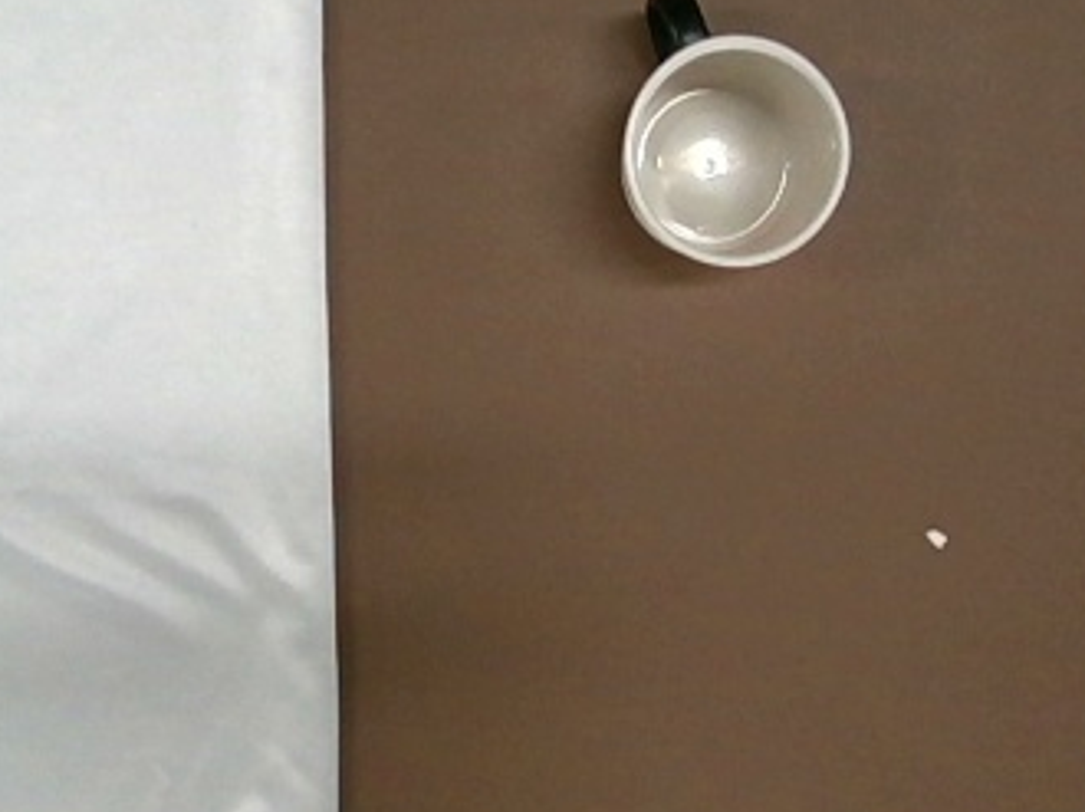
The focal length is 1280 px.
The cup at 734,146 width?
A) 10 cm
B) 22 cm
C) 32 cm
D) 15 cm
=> A)
